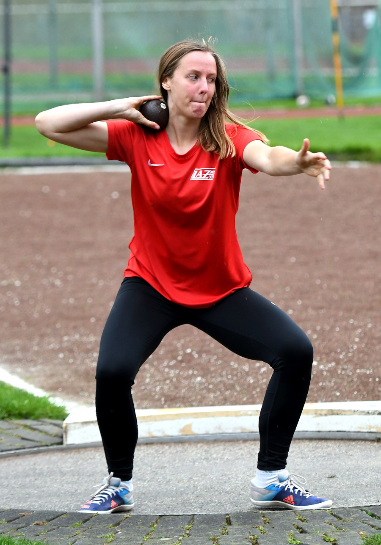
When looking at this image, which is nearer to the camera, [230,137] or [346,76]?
[230,137]

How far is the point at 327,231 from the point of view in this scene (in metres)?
18.2

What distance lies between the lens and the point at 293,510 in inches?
267

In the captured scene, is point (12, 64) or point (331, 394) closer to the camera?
point (331, 394)

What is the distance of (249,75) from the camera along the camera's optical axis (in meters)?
43.3

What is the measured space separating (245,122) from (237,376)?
3.80m

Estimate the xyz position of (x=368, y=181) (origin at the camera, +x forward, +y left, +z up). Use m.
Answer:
(21.20, -2.52, 1.29)

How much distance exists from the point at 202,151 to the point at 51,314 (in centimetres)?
750

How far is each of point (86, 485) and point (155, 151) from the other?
1996 millimetres

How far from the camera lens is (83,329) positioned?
13414 millimetres

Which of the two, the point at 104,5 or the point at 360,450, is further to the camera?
the point at 104,5

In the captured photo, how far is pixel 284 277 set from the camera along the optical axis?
1538cm

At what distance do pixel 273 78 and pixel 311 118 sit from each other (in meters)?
7.02

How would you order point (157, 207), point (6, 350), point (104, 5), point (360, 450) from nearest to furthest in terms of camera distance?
point (157, 207) → point (360, 450) → point (6, 350) → point (104, 5)

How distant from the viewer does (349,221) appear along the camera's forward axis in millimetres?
18687

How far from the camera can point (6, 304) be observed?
49.0 ft

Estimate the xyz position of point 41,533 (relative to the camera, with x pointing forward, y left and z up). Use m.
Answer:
(6.16, 0.61, -1.07)

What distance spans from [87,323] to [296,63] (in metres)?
30.1

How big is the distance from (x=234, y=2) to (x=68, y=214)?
81.2ft

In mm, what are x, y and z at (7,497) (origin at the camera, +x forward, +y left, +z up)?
(7770, 947, -1163)

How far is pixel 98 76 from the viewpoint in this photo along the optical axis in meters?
41.7

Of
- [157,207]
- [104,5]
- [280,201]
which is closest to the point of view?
[157,207]

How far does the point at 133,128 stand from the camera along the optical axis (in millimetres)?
7273
